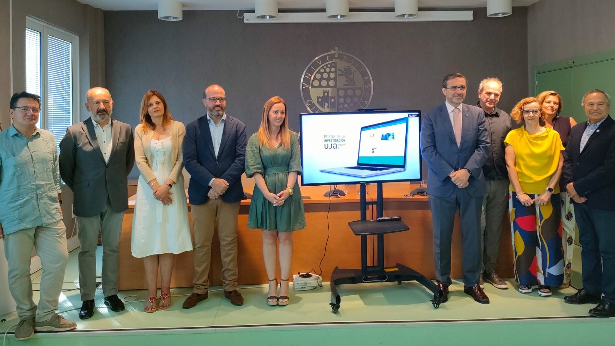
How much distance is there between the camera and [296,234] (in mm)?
3783

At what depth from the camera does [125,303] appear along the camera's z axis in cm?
338

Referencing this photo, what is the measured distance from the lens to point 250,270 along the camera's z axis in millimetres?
3760

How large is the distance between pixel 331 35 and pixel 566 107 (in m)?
2.94

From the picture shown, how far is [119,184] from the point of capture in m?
3.21

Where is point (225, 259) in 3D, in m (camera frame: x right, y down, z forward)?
(-0.60, 0.63, 3.37)

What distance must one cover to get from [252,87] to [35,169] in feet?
11.7

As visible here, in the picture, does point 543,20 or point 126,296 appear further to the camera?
point 543,20

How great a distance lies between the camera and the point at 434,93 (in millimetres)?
6127

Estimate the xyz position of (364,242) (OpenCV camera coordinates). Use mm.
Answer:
(439, 532, 3523)

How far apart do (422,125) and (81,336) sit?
2704mm

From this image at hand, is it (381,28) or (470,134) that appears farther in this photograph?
(381,28)

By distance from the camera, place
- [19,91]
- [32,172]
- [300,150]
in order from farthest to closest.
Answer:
1. [19,91]
2. [300,150]
3. [32,172]

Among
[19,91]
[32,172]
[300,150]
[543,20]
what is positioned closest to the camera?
[32,172]

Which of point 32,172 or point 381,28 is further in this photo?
point 381,28

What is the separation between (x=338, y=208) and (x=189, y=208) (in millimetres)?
1214

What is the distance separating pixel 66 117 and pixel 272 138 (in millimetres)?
3296

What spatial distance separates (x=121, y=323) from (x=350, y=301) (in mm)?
1579

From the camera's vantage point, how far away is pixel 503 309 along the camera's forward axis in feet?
10.4

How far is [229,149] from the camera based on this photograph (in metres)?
3.31

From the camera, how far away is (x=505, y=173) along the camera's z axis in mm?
3569

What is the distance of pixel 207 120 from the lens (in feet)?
10.9

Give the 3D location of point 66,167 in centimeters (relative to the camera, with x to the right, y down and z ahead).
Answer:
(-162, -4, 310)
